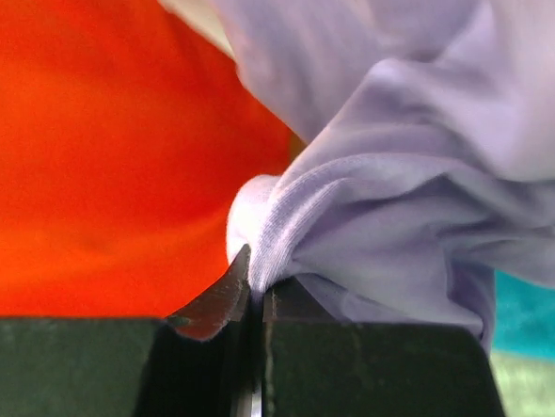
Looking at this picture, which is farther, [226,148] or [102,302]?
[226,148]

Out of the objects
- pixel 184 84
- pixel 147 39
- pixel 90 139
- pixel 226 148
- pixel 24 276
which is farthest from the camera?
pixel 226 148

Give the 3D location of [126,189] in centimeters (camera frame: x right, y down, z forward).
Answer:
(-11.2, -1.4, 27.2)

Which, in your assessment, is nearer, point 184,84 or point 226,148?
point 184,84

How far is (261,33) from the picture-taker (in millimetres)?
225

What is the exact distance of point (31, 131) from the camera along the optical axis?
0.22 m

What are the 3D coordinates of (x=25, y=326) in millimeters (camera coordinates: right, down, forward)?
(-23, 11, 34)

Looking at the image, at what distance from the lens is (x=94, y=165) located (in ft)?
0.82

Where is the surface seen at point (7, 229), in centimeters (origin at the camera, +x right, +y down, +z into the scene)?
(-15.5, 1.2, 20.9)

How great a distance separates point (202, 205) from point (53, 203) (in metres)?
0.11

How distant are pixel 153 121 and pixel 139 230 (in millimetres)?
83

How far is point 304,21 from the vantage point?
0.707 feet

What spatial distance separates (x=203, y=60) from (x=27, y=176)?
0.537 feet

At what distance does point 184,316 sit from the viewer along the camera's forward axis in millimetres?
78

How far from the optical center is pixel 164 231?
0.956 feet

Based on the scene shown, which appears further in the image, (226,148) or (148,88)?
(226,148)

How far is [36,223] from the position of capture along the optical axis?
0.22m

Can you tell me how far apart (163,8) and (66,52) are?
0.08 m

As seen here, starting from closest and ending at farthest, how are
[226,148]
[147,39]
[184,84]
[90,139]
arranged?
[90,139]
[147,39]
[184,84]
[226,148]

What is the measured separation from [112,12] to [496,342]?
0.37m

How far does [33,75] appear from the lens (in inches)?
8.60

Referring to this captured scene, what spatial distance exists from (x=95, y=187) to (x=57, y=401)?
25.0 centimetres

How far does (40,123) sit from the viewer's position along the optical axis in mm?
222
